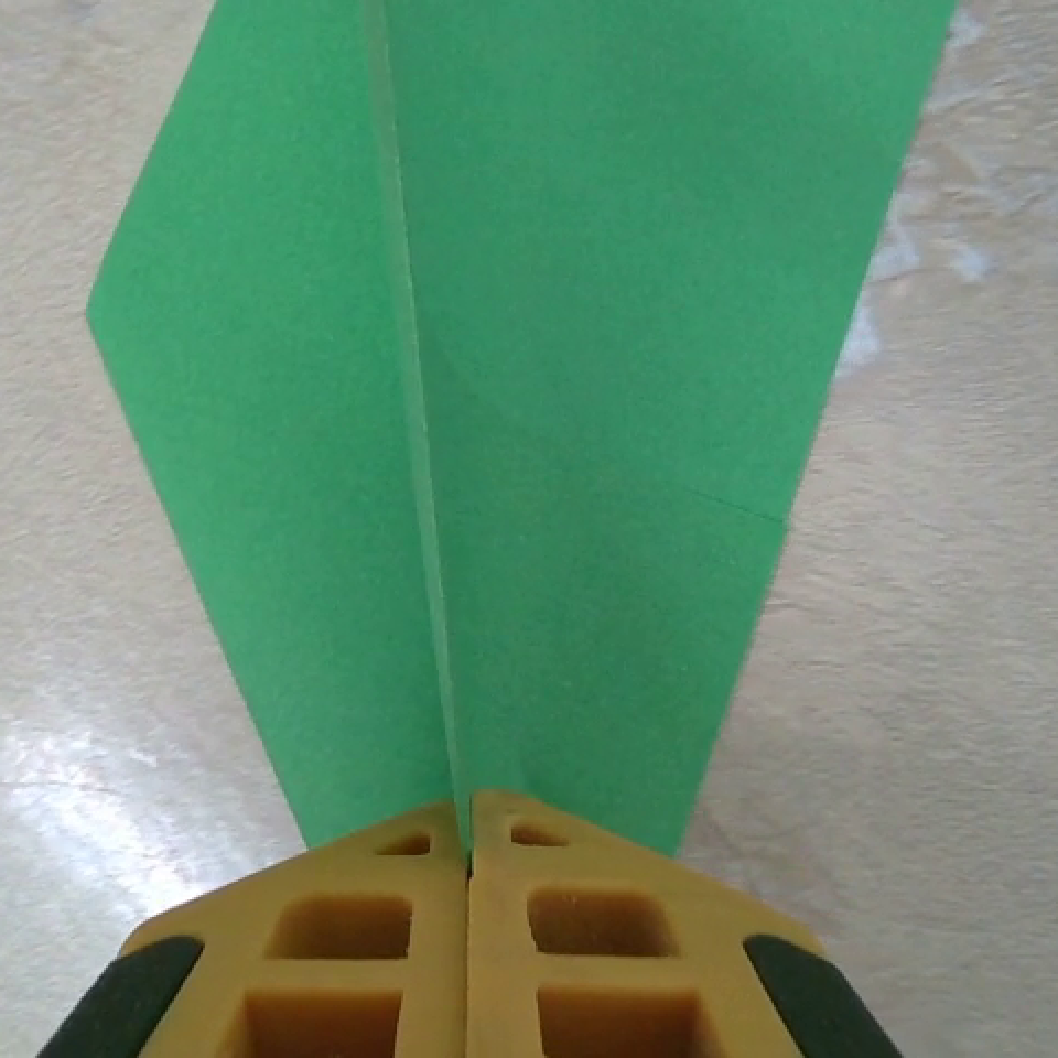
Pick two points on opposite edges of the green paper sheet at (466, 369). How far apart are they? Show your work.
Real size ≈ 9.9 cm
Edges: (105, 255), (799, 475)
Size in the image = √((799 - 105)² + (475 - 255)²) = 728 px
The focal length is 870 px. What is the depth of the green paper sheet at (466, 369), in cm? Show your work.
Distance from the camera = focal length · real size / size in the image = 870 · 9.9 / 728 = 11.8 cm
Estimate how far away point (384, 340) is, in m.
0.115
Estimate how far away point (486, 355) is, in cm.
11.3
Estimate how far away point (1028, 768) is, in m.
0.100
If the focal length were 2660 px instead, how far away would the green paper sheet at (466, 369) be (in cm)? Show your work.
Distance from the camera = focal length · real size / size in the image = 2660 · 9.9 / 728 = 36.2 cm
